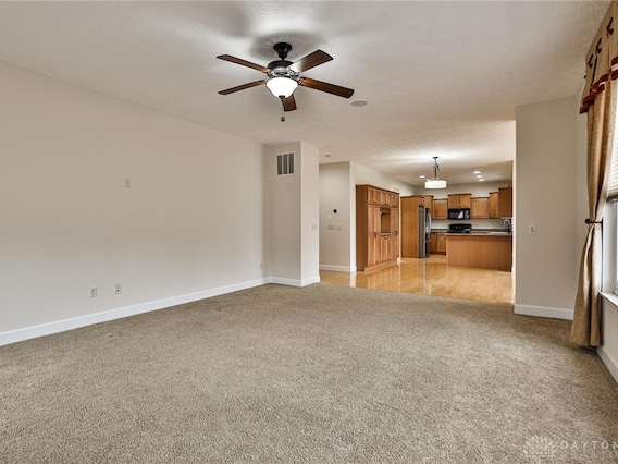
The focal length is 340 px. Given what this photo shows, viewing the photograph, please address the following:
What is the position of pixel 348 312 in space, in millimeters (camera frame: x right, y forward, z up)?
(522, 4528, -1067)

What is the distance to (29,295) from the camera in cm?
337

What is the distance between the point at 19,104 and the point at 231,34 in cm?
237

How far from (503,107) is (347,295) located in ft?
11.3

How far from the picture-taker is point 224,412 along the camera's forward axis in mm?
2086

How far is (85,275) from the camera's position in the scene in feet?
12.6

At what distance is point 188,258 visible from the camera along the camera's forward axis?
5.07 meters

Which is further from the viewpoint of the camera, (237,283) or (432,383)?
(237,283)

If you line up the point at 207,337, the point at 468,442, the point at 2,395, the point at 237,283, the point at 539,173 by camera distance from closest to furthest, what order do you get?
the point at 468,442
the point at 2,395
the point at 207,337
the point at 539,173
the point at 237,283

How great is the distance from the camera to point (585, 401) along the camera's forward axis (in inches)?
89.9

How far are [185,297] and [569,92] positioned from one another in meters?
5.62

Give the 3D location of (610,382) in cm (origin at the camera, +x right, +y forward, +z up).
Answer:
(218, 253, -109)

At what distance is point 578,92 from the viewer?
13.3ft

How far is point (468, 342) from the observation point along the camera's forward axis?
340 centimetres

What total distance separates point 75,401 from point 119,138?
3145mm

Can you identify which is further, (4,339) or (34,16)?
(4,339)

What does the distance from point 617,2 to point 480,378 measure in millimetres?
2747

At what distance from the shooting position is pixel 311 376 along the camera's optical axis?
2.60 metres

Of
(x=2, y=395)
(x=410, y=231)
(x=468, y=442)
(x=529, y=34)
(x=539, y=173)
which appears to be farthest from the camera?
(x=410, y=231)

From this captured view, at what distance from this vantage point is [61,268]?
362 cm

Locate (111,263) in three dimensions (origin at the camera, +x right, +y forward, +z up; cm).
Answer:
(-245, 409, -39)

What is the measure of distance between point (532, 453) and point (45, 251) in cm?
440

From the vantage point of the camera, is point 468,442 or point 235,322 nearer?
point 468,442
